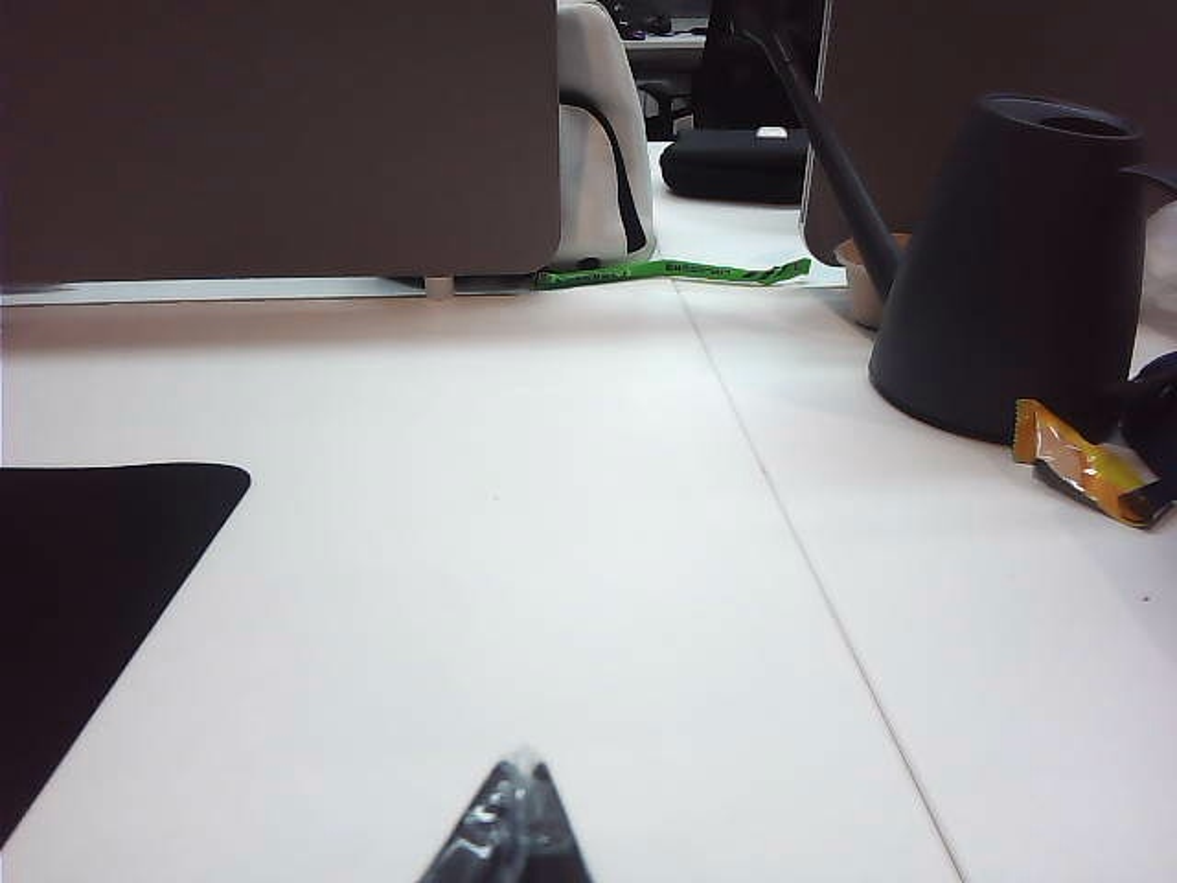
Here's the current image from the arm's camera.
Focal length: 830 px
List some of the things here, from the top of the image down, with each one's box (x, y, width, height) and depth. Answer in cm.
- black watering can: [732, 0, 445, 443], 44.6 cm
- white backpack: [550, 0, 105, 269], 70.2 cm
- black case: [660, 129, 149, 75], 96.7 cm
- green lanyard: [535, 258, 276, 33], 73.7 cm
- orange snack wrapper: [1011, 399, 157, 129], 42.5 cm
- black mouse pad: [0, 464, 250, 380], 37.6 cm

